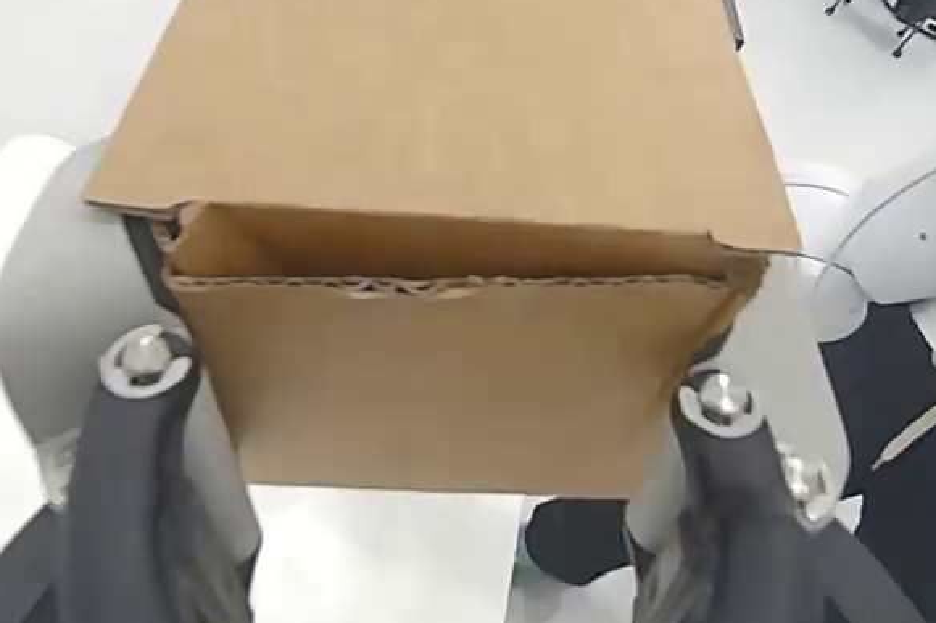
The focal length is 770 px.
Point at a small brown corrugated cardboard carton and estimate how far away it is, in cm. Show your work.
Location: (451, 163)
Edge pixels: (93, 170), (787, 201)
Size in the image = √((787 - 93)² + (201 - 170)²) = 695 px
Real size ≈ 8.5 cm
Distance from the camera = focal length × real size / size in the image = 770 × 8.5 / 695 = 9.4 cm
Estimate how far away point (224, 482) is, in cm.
9.6
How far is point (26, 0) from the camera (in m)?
2.050
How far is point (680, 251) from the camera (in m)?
0.092
